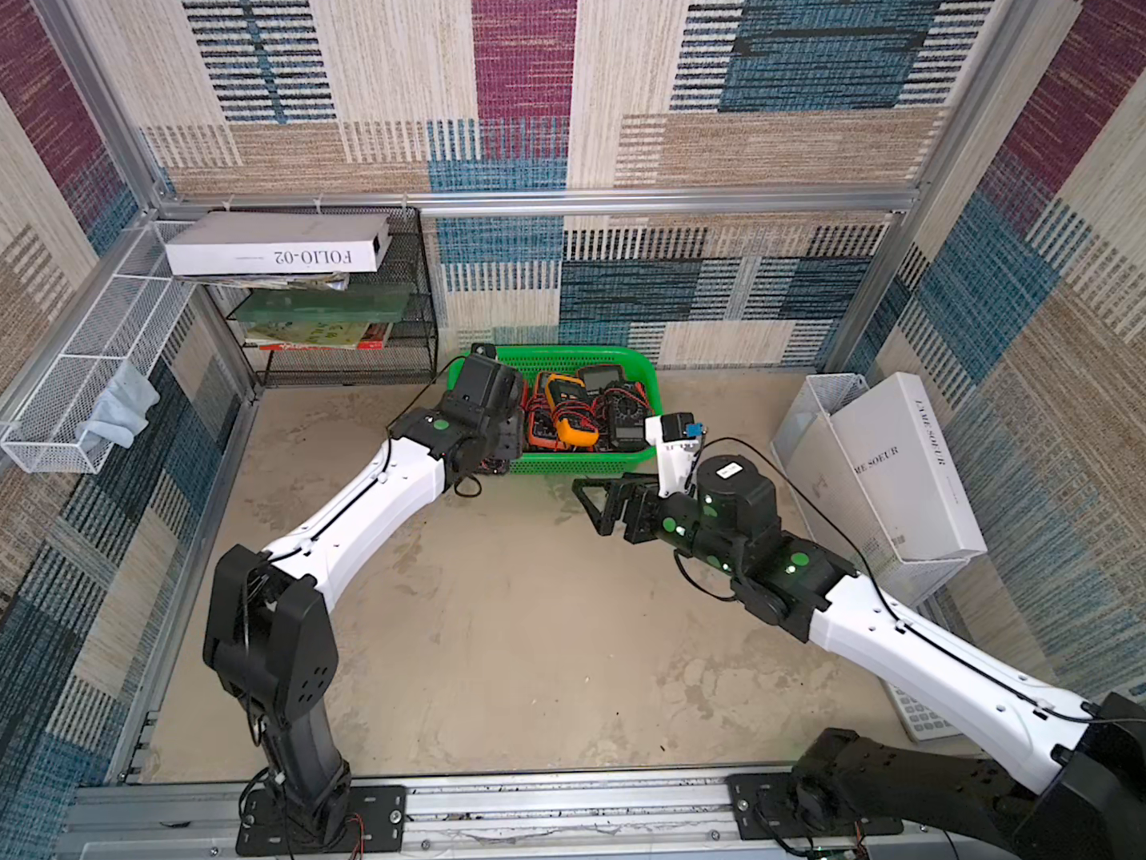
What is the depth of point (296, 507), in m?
1.048
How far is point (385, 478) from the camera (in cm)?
55.4
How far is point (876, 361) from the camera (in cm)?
112.1
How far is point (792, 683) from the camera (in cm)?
85.5
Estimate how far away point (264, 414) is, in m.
1.191
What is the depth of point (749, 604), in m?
0.573
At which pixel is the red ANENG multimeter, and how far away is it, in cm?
(595, 378), 109.2 cm
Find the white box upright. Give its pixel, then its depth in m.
(895, 447), 0.851 m
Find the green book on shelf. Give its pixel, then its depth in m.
(311, 316), 0.948 m
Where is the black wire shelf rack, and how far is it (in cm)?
(415, 347), 103.0 cm
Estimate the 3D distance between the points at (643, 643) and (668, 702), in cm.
8.7
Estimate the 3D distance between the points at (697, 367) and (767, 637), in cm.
57.7
